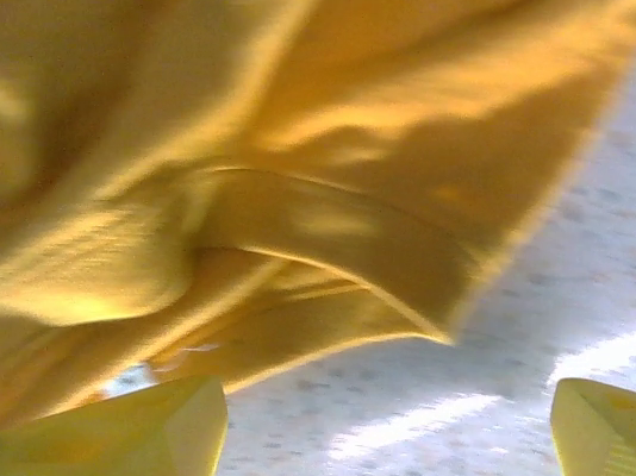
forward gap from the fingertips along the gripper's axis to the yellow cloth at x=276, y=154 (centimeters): 4.4
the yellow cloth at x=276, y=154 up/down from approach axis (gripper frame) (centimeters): 3.7 up
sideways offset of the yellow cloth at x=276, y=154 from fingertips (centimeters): 2.8 to the left
